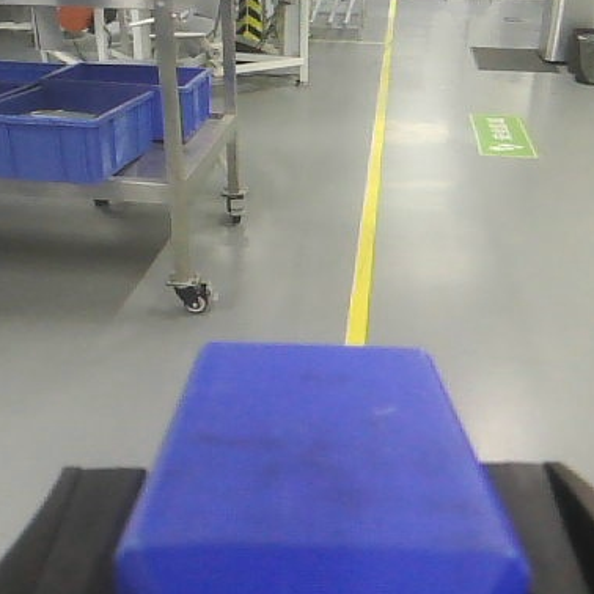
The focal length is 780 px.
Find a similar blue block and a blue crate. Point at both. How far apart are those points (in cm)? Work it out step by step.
Similar blue block: at (321, 555), depth ≈ 7.6 cm
Blue crate: at (24, 146), depth ≈ 197.9 cm
Gap in the image plane ≈ 83.8 cm
Depth gap = 197.9 − 7.6 = 190.3 cm
Total distance = √(gap in the image plane² + depth gap²) = √(83.8² + 190.3²) = 207.9 cm
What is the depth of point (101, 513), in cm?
9.4
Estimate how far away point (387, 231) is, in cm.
271.8
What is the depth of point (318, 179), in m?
3.187
